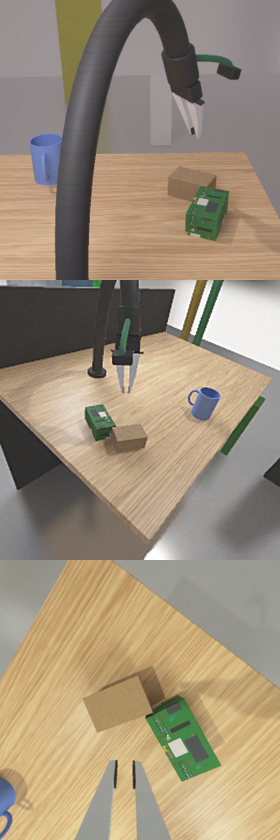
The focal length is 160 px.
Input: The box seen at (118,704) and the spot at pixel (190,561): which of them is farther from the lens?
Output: The spot at pixel (190,561).
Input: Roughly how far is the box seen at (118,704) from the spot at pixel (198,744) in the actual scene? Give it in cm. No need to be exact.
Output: 14 centimetres.
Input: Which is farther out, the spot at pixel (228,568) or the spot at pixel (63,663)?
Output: The spot at pixel (228,568).
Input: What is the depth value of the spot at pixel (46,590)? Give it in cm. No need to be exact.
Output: 111 centimetres.
